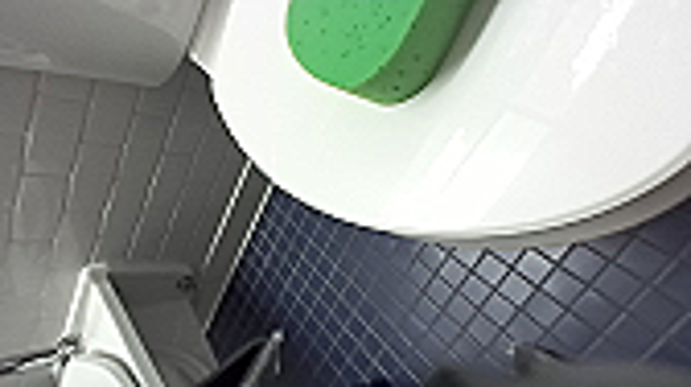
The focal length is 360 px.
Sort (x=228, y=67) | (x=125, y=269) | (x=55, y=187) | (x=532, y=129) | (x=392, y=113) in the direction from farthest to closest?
(x=125, y=269) > (x=55, y=187) > (x=228, y=67) > (x=392, y=113) > (x=532, y=129)

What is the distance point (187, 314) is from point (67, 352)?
0.282 m

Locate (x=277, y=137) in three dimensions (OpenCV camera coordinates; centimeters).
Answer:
(-6.5, -6.6, 40.6)

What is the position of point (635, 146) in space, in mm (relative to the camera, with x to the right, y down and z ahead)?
(165, -28, 196)

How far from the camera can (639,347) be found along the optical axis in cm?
52.9

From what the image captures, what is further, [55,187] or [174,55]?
[55,187]

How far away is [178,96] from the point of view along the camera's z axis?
755 millimetres

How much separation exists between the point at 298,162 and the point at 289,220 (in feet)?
2.142

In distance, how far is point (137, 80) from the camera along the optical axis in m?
0.569

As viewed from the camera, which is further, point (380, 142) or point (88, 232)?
point (88, 232)

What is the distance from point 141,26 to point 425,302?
694 millimetres

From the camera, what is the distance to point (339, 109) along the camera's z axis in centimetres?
35.6

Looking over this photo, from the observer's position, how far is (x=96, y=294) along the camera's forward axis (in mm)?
795

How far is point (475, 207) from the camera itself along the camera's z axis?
0.836 feet

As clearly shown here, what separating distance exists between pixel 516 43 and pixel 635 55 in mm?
64

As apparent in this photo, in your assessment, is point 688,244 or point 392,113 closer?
point 392,113

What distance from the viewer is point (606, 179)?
0.669ft

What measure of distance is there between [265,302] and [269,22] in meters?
0.837

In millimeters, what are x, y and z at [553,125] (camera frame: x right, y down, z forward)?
(136, -44, 223)

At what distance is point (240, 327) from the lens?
1.140 m

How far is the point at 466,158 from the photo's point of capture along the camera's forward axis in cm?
26.0

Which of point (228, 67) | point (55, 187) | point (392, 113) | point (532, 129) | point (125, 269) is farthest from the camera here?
point (125, 269)

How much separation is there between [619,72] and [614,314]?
50.8 cm
